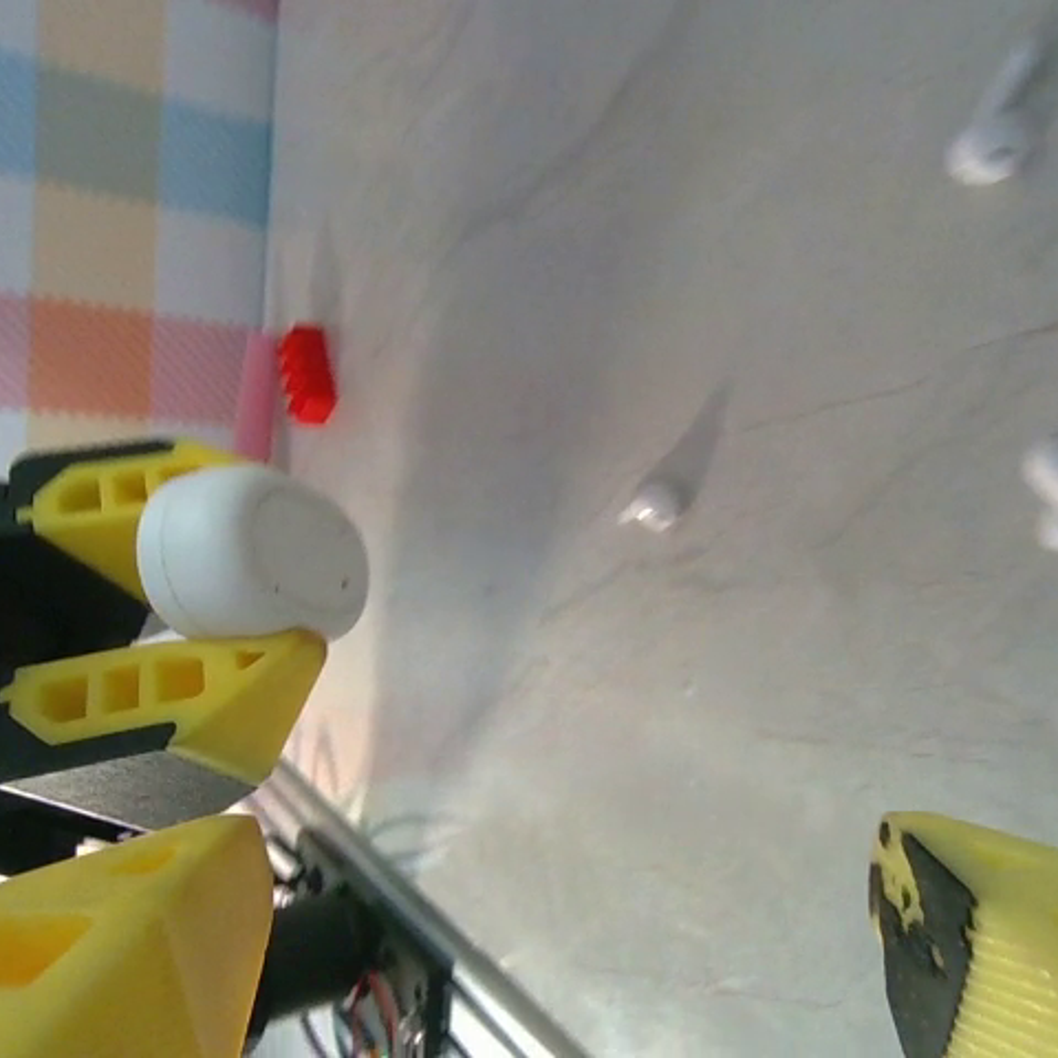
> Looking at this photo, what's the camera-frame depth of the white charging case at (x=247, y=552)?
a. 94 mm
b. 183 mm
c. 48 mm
b. 183 mm
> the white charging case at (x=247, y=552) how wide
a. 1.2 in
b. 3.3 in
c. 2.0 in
c. 2.0 in
